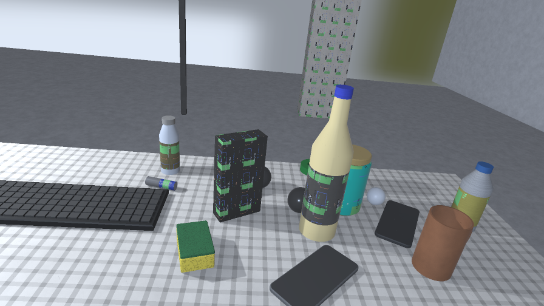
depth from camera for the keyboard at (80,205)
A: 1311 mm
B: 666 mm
B

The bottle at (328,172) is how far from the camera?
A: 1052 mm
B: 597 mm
B

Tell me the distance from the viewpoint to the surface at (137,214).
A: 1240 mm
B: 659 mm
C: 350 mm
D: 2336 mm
B

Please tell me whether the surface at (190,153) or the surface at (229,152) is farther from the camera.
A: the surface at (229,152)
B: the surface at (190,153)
B

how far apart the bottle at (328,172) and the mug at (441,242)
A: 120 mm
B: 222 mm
B

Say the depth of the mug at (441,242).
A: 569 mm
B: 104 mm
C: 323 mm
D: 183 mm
A

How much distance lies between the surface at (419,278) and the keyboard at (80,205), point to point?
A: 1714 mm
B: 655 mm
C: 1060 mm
B

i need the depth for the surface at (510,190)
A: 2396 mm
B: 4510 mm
A

